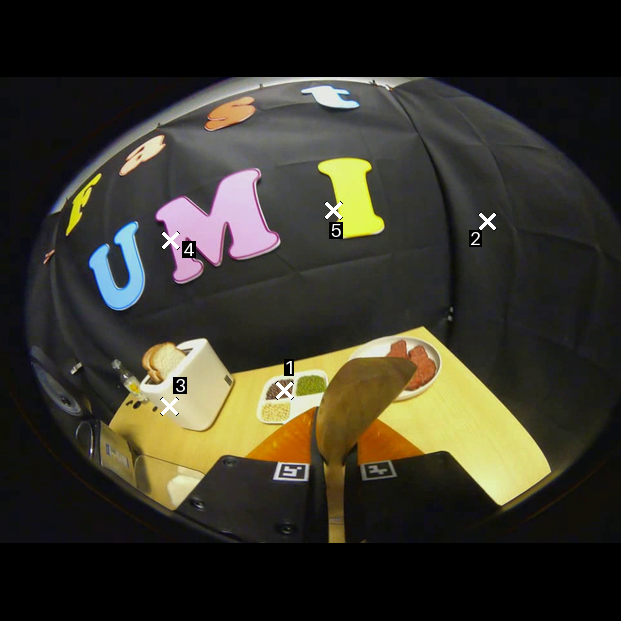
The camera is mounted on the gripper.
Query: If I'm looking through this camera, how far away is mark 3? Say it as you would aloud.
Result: Three hundred thirty-five millimetres.
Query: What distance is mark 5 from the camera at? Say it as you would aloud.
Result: Five hundred seventy-eight millimetres.
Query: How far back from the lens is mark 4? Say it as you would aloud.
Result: Five hundred fifty-one millimetres.
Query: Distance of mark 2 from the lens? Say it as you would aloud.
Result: Four hundred thirty-eight millimetres.
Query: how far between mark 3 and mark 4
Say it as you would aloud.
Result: Five hundred seventy-five millimetres.
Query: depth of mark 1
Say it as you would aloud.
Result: Four hundred fifty-five millimetres.
